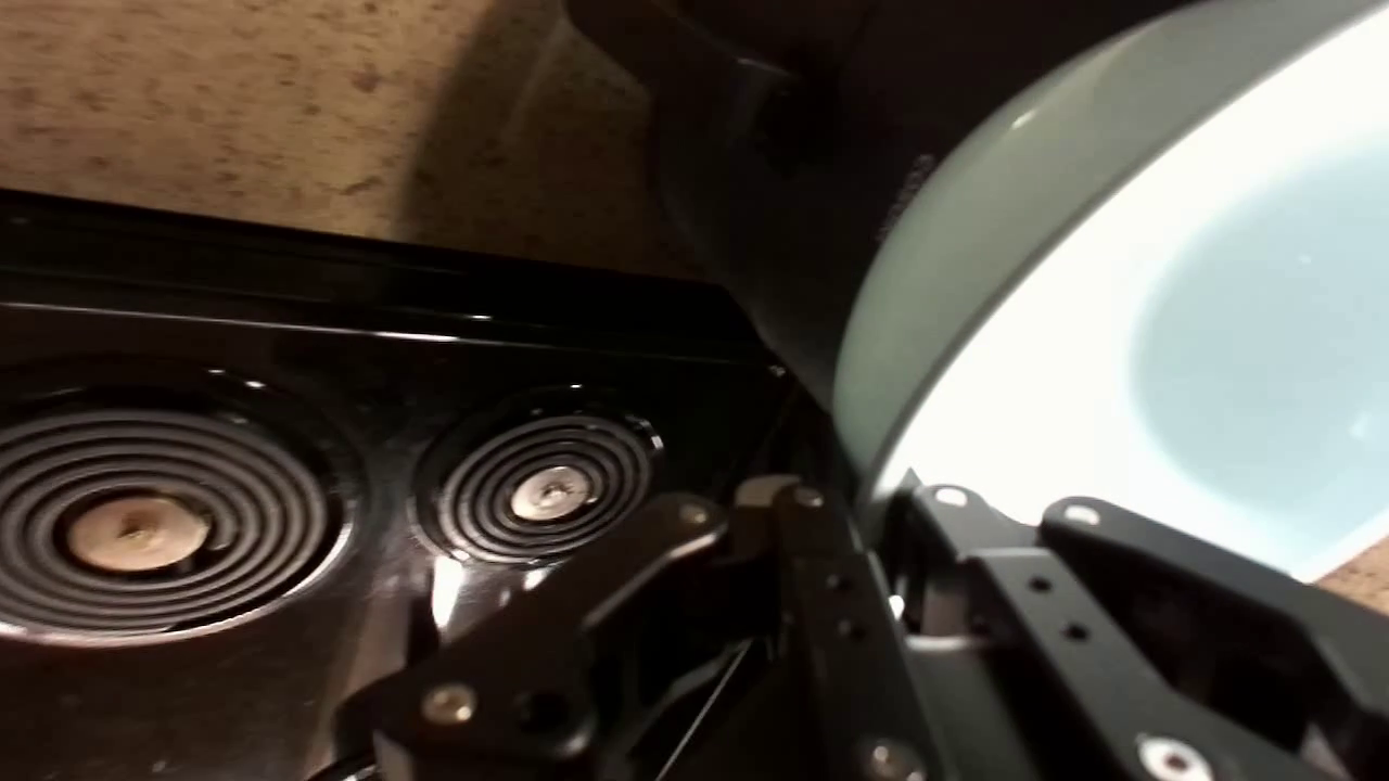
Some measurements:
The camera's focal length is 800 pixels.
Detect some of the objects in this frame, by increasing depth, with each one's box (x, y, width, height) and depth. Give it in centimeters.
black pot: [568, 0, 618, 406]; 32.6 cm
black electric stove: [0, 192, 792, 589]; 45.1 cm

